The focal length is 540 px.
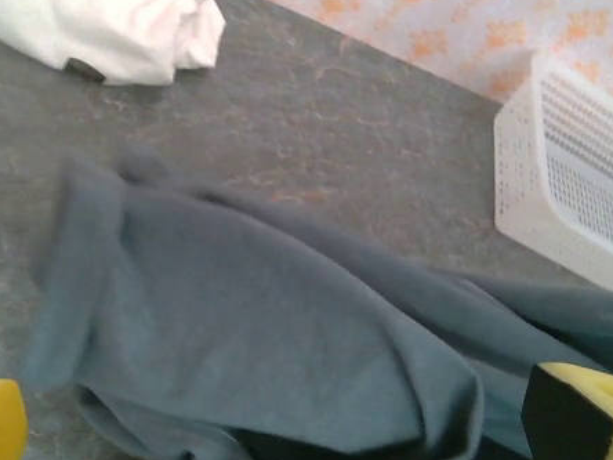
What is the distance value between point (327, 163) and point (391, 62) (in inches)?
8.41

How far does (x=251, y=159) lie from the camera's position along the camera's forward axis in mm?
537

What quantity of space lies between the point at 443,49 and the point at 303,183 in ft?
1.019

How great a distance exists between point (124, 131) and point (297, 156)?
18.1 centimetres

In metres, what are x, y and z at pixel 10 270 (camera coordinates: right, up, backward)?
(-0.218, -0.030, -0.386)

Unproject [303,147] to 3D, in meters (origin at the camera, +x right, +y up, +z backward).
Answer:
(-0.004, 0.089, -0.579)

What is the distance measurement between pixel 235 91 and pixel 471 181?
13.04 inches

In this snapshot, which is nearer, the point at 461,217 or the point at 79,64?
the point at 79,64

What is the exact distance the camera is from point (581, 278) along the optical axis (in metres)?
0.751

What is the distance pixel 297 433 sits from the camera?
0.304 meters

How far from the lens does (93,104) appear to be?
1.530 feet

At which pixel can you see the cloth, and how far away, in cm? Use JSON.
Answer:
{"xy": [272, 329], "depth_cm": 31.2}

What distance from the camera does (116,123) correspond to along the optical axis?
47.2 cm

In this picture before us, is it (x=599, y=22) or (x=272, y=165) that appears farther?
(x=599, y=22)

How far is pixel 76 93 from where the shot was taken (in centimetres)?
46.1

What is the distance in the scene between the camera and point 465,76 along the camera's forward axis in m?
0.766

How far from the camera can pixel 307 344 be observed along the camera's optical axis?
0.311m

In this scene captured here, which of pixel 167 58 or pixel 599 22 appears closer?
pixel 167 58
